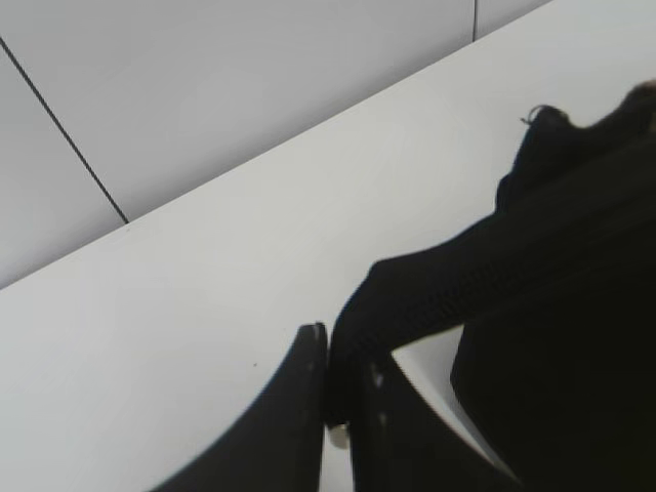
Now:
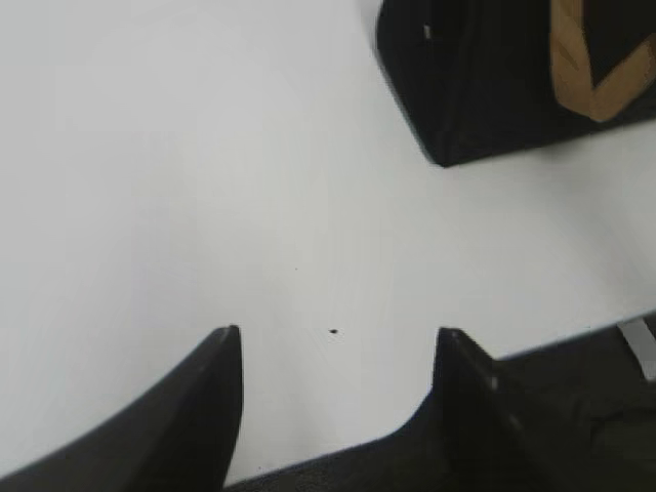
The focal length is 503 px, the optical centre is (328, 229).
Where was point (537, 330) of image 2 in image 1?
out of view
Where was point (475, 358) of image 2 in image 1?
on the gripper
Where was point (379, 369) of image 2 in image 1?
out of view
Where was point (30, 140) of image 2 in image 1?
out of view
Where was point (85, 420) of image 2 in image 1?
out of view
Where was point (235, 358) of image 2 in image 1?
on the gripper
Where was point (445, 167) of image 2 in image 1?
out of view
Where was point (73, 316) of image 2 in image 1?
out of view
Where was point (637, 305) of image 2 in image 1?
out of view
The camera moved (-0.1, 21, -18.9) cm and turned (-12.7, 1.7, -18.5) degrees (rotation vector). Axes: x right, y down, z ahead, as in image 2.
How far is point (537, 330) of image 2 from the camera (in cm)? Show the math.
Same point in image 1: out of view, so can't triangulate
Estimated depth ≈ 35.8 cm
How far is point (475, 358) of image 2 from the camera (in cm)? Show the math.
Same point in image 1: it moves with the camera, so can't triangulate
Estimated depth ≈ 10.0 cm
